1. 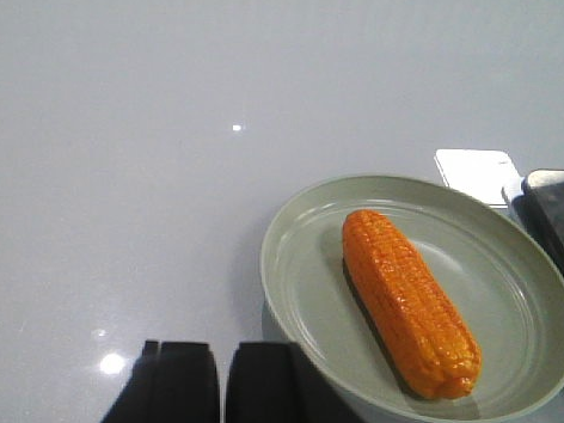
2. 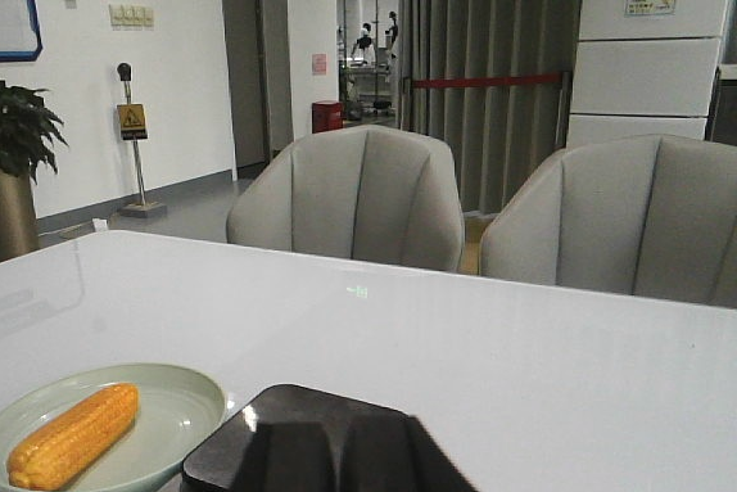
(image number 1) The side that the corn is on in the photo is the right.
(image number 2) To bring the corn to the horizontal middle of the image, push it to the right.
